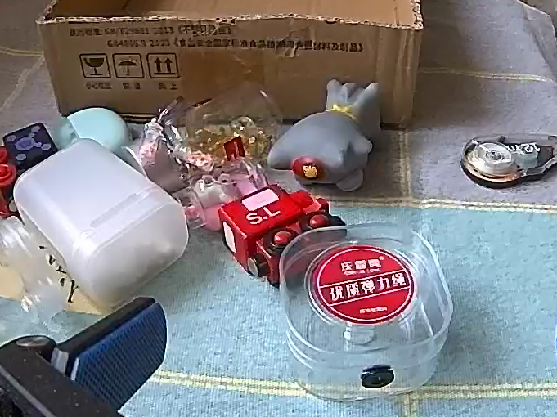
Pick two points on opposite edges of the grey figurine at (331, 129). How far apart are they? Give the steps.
True size: about 4.6 cm
Edges: (299, 119), (373, 144)
Size in pixels = sqrt((373 - 299)^2 + (144 - 119)^2) = 78 px
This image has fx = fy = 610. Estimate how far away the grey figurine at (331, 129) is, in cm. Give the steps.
Distance = focal length * true size / size in pixels = 610 * 4.6 / 78 = 36.0 cm
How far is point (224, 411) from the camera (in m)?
0.25
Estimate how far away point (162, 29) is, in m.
0.36
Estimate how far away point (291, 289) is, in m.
0.26
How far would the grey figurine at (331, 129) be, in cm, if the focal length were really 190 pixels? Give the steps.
Distance = focal length * true size / size in pixels = 190 * 4.6 / 78 = 11.2 cm
